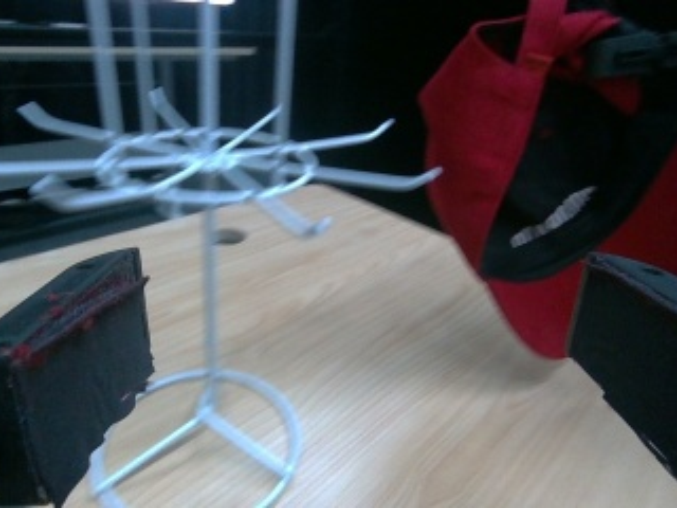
Which one is deeper in the image, point x=462, y=229 or point x=403, y=225? Reply in plain English.

Point x=403, y=225, by depth.

I want the one farther from the camera, point x=424, y=284 or point x=453, y=109. Reply in plain English.

Farther: point x=424, y=284

How far would I have to move to get from point x=453, y=109 to point x=240, y=265 in a straight line? Use meters. Reply in plain English.

Around 0.332 metres, point to point.

Report the depth value at point x=326, y=363. Use meters. Reply in plain English.

The depth is 0.404 metres.

Work out how far point x=240, y=265 is from the camera's viewpoint. Use meters. Reply in plain English.

Maybe 0.536 metres.

Between point x=424, y=284 and point x=403, y=225, what's the distance? Use meters. Reply in plain English.

My estimate is 0.166 metres.

I'd like the distance from the camera to point x=584, y=434. Use meters. Reply in plain English.

It's roughly 0.366 metres from the lens.

How far from point x=462, y=229 is point x=584, y=434? Use meters. Reply in plain English.

Best guess: 0.203 metres.

